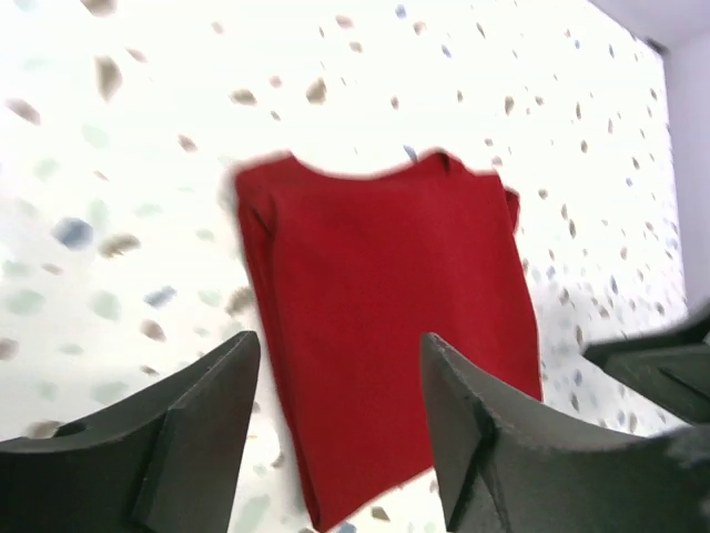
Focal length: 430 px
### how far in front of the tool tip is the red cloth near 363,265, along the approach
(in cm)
~12.3 cm.

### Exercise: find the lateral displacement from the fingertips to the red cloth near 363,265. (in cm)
Right: 1.0 cm.

